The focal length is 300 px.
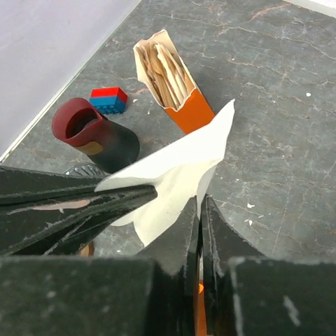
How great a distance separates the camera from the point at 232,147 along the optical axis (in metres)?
0.488

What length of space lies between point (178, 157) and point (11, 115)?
70.4cm

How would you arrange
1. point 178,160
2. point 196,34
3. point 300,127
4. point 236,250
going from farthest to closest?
point 196,34 > point 300,127 > point 178,160 > point 236,250

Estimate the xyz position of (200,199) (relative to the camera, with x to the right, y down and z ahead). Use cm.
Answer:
(1.6, 1.5, 14.2)

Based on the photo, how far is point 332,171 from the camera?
1.337 feet

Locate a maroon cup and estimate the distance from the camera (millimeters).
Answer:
[92, 132], 467 millimeters

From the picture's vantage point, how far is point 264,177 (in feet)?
1.467

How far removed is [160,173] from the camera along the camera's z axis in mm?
154

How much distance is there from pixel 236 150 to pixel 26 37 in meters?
0.519

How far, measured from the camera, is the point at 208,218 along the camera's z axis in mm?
110

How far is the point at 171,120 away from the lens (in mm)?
556

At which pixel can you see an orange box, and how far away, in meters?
(171,77), 0.441 meters

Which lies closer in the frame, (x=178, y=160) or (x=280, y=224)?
(x=178, y=160)

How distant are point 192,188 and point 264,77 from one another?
42.3 cm

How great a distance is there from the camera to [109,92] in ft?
1.978

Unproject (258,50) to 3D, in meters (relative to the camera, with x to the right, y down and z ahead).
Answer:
(0.165, -0.212, 0.531)

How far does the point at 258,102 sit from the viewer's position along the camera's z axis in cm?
49.5

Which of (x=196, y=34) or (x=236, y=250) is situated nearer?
(x=236, y=250)

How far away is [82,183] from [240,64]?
1.554 feet
